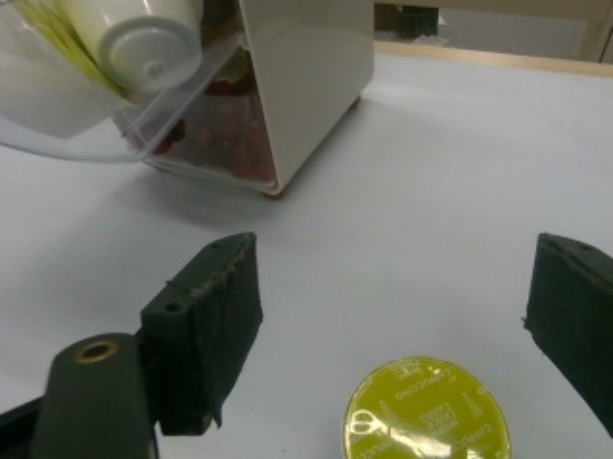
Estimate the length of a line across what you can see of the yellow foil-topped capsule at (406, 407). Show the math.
Physical size ≈ 5.0 cm
Opposite edges: (347, 407), (499, 407)
Apparent size = 499 - 347 = 152 px
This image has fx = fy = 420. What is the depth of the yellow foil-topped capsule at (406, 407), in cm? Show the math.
Depth = focal length · physical size / apparent size = 420 · 5.0 / 152 = 13.8 cm
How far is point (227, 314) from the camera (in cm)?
7.9
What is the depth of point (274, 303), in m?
0.215
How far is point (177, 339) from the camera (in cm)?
6.6
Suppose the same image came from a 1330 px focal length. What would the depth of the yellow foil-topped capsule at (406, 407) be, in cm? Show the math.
Depth = focal length · physical size / apparent size = 1330 · 5.0 / 152 = 43.8 cm
